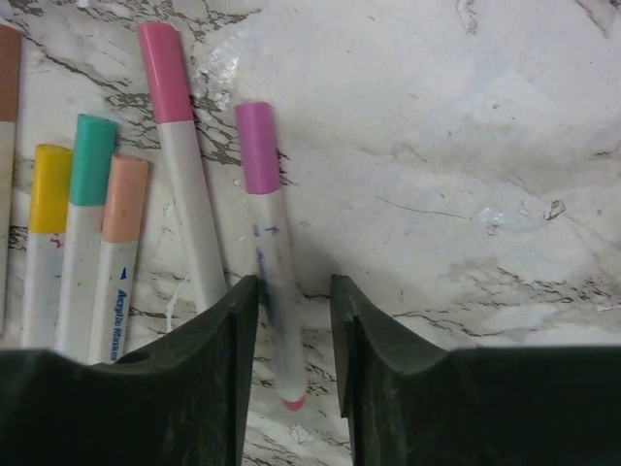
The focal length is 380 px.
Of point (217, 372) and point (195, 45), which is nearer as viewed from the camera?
point (217, 372)

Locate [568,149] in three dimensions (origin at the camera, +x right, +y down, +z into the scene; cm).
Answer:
(9.5, -3.1, 14.0)

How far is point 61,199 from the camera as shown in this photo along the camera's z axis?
135 mm

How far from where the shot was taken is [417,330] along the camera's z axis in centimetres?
16.1

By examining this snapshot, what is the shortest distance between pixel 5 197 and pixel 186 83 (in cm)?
7.9

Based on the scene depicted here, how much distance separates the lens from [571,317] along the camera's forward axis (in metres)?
0.16

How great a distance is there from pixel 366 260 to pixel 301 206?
0.03 m

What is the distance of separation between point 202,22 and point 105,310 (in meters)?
0.11

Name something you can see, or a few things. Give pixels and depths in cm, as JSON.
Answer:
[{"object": "pink-capped pen", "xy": [184, 175], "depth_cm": 13.1}, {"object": "purple-capped pen", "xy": [276, 291], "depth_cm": 14.7}, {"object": "purple cap", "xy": [257, 146], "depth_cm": 12.9}]

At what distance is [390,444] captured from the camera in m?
0.06

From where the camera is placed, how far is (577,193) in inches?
5.69

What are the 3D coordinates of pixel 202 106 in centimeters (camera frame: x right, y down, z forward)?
(-3.9, -4.5, 13.3)

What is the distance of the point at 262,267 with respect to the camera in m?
0.14

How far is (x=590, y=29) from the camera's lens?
0.421 ft

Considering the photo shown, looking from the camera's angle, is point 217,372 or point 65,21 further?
point 65,21

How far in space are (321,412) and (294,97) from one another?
13.4 centimetres

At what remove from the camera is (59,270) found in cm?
14.4

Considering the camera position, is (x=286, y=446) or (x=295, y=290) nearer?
(x=295, y=290)
